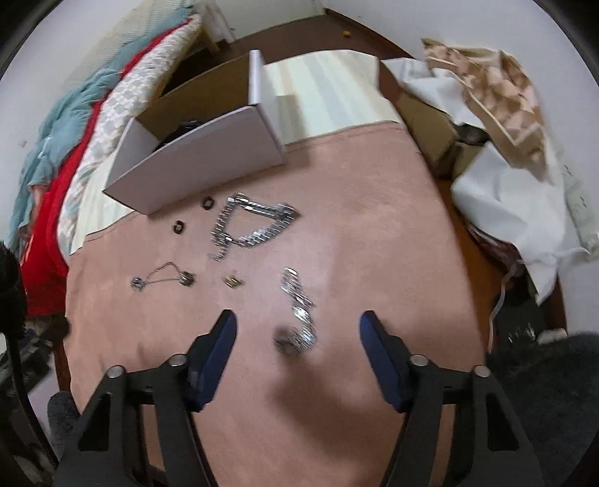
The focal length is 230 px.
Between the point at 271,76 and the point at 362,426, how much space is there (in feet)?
1.314

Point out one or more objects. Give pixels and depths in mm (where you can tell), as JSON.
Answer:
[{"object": "patterned bag", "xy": [498, 93]}, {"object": "white cardboard box", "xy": [194, 150], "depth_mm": 158}, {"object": "short silver chain", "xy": [297, 300]}, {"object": "pink cloth", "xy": [374, 232], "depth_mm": 159}, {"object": "thin necklace", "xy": [161, 278]}, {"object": "wide silver link bracelet", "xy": [255, 225]}]

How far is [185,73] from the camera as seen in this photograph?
1.368 meters

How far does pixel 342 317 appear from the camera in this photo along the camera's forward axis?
149mm

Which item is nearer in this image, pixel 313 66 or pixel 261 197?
pixel 261 197

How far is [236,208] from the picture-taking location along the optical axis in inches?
7.72

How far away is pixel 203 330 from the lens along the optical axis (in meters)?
0.173

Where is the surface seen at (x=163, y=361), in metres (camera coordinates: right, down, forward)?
(-0.126, 0.101, 0.174)

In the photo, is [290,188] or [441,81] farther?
[441,81]

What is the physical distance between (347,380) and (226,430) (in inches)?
4.35

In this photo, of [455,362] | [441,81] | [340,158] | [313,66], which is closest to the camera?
[455,362]

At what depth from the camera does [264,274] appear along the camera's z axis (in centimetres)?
17.2

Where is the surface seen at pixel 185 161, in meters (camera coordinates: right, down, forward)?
(-0.094, -0.079, 0.167)

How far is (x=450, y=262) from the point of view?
5.47 inches

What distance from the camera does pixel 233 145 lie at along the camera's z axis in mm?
163

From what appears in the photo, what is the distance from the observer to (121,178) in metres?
0.160

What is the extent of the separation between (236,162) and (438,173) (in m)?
0.626

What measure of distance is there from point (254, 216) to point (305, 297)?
80 mm
